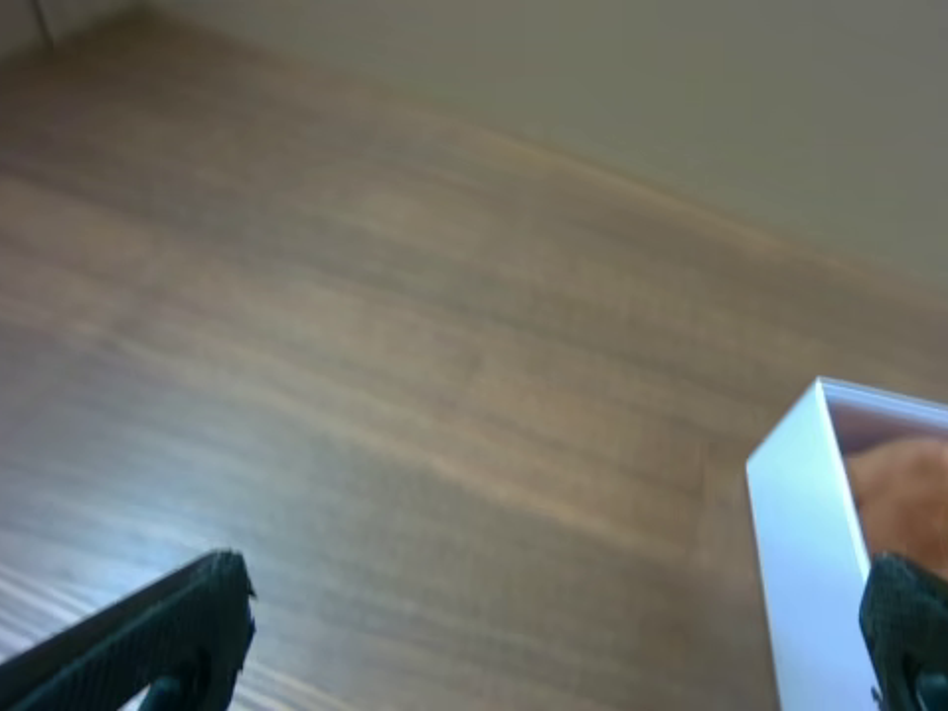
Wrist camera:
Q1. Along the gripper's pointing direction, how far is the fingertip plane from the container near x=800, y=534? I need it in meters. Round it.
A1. 0.20m.

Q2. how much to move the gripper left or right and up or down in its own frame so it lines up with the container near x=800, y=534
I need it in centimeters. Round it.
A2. 13cm to the right, 16cm down.

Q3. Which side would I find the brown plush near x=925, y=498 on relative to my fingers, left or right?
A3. Right.

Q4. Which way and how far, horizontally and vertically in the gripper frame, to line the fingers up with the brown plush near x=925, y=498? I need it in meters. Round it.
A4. 0.19m to the right, 0.14m down.

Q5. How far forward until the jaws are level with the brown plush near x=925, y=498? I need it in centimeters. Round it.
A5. 20cm.

